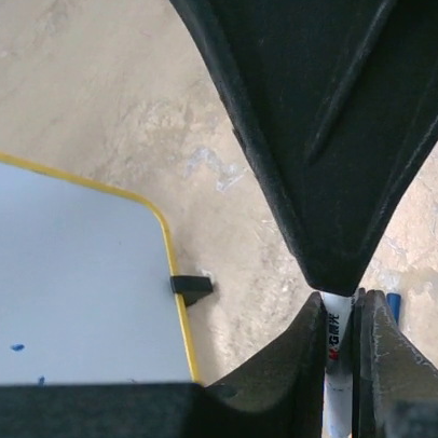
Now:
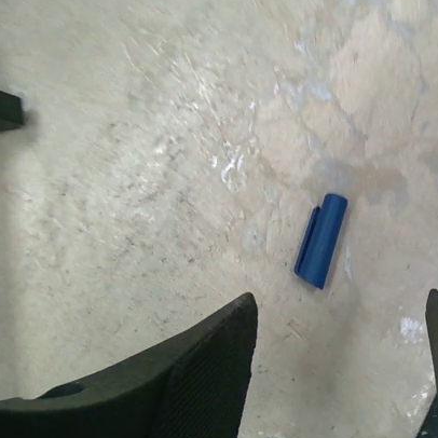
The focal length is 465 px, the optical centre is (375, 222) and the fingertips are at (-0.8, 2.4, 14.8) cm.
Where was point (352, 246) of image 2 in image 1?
[410, 324]
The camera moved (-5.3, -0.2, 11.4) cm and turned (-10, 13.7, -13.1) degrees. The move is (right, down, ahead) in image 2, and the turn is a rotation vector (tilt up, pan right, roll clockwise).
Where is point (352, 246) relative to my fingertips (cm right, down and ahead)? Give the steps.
Match in image 1: (410, 324)
Lens distortion: small
With the camera's turn undone = (410, 324) rotated by (10, -13.7, 13.1) degrees = (284, 235)
Shift in x = 284 - 352 = -68 px
Pixels from centre = 284 - 375 = -91 px
Depth = (focal length × move right - pixels from centre × move ahead) / shift = (465 × (-5.3) - (-91) × 11.4) / (-68) = (-2464.5 - (-1037.4)) / (-68) = -1427.1 / (-68) = 21.0 cm
Right of the camera = (x - centre x) × depth / focal length = (352 - 375) × 21.0 / 465 = -1.0 cm
Down from the camera = (y - centre y) × depth / focal length = (246 - 222) × 21.0 / 465 = 1.1 cm
From the fingertips = (right, down, depth) - fingertips = (-1.0, 1.1, 21.0) - (-0.8, 2.4, 14.8) = (-0.2, -1.3, 6.2) cm
Between the fingers? no
